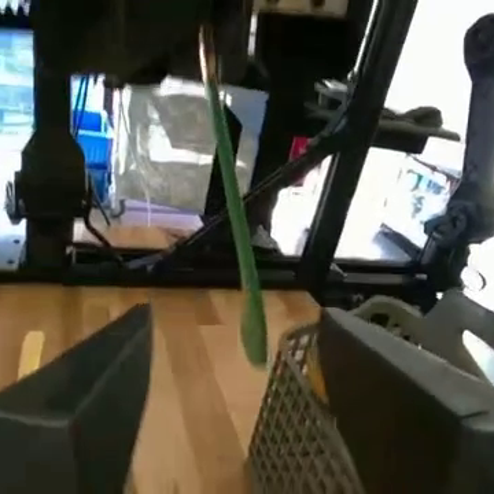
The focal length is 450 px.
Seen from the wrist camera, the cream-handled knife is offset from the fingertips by 180 millimeters to the left.
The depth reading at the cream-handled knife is 456 millimeters.
